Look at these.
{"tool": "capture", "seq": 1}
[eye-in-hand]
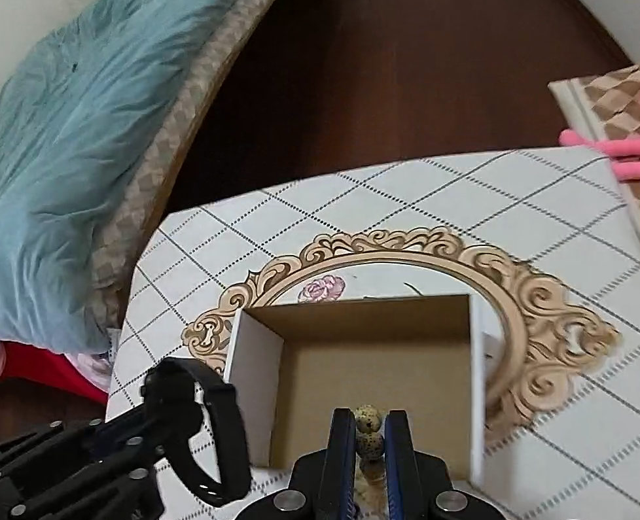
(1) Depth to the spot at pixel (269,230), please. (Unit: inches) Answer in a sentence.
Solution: The spot at pixel (269,230) lies at roughly 17.6 inches from the camera.
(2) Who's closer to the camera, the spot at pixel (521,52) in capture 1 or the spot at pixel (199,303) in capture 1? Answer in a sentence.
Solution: Of the two, the spot at pixel (521,52) in capture 1 and the spot at pixel (199,303) in capture 1, the one nearest the camera is the spot at pixel (199,303) in capture 1.
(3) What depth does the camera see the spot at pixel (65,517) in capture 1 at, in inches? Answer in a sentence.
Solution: The spot at pixel (65,517) in capture 1 is at a depth of 3.7 inches.
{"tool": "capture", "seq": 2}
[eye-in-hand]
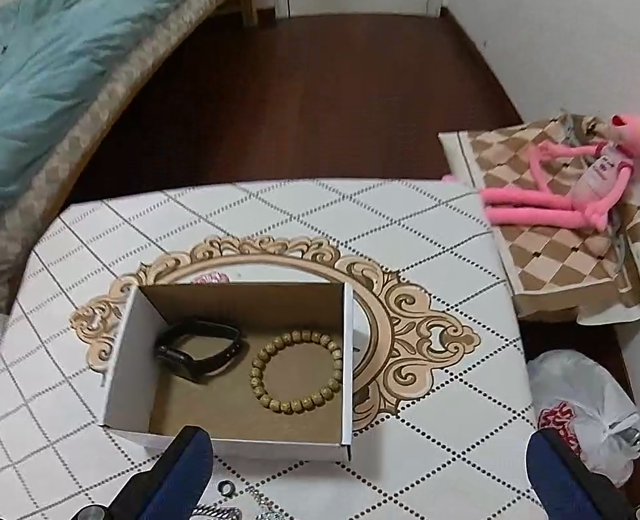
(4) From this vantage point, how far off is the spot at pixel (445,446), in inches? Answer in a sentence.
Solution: The camera sees the spot at pixel (445,446) at a depth of 11.1 inches.
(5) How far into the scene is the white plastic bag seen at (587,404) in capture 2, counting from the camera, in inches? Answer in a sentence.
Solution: The camera sees the white plastic bag seen at (587,404) in capture 2 at a depth of 21.5 inches.
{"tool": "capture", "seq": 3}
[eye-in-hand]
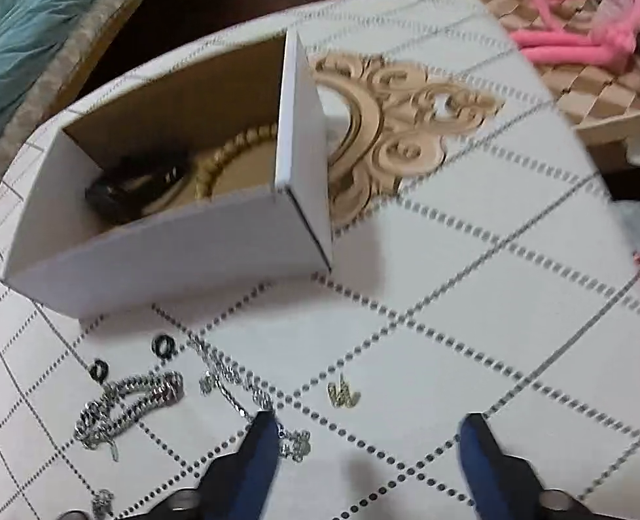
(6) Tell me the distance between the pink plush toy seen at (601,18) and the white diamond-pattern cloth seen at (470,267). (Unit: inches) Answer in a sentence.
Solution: The estimated distance from the white diamond-pattern cloth seen at (470,267) to the pink plush toy seen at (601,18) is 25.9 inches.
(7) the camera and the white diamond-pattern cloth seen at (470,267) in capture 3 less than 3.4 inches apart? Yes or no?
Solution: No.
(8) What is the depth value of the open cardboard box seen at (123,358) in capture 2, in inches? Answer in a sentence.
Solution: Along the camera's viewing axis, the open cardboard box seen at (123,358) in capture 2 is 11.2 inches out.
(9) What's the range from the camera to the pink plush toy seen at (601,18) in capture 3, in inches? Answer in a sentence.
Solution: Seen from the camera, the pink plush toy seen at (601,18) in capture 3 lies at a depth of 18.7 inches.
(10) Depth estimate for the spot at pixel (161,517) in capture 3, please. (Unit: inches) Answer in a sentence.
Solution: From where the picture was taken, the spot at pixel (161,517) in capture 3 is about 2.7 inches away.
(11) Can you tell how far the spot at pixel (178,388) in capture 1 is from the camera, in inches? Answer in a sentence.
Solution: Measured from the camera, the spot at pixel (178,388) in capture 1 is 7.6 inches away.
